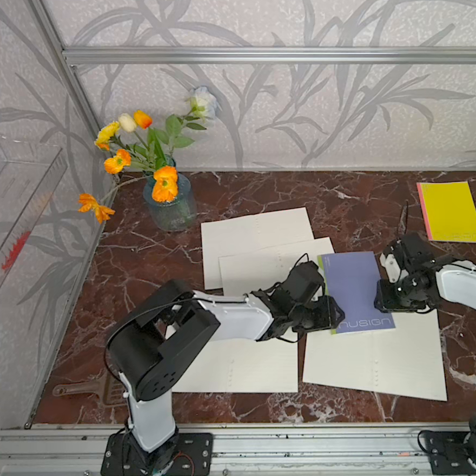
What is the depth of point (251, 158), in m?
1.24
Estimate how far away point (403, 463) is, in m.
0.74
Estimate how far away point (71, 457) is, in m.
0.77
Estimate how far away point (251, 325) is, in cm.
62.8
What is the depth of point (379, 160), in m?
1.25
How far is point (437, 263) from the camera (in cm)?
70.3
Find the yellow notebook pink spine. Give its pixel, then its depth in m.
(451, 213), 1.119 m
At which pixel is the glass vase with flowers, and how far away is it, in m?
(138, 150), 0.959 m
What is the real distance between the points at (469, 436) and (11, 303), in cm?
91.4
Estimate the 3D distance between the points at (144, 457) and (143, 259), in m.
0.50
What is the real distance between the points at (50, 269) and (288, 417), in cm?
64.9
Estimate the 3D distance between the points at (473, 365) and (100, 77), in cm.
112.4
